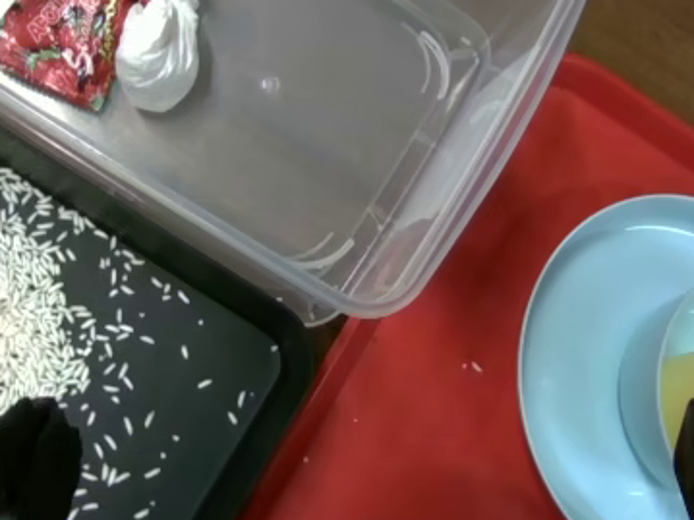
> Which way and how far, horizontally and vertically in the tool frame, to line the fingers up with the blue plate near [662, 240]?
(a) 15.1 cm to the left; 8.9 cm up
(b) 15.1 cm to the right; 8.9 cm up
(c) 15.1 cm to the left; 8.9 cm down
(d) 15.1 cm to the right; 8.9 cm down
d
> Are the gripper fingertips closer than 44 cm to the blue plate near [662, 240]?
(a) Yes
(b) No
a
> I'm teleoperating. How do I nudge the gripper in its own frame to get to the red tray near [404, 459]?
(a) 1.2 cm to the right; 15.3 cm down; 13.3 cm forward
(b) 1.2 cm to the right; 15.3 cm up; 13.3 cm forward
a
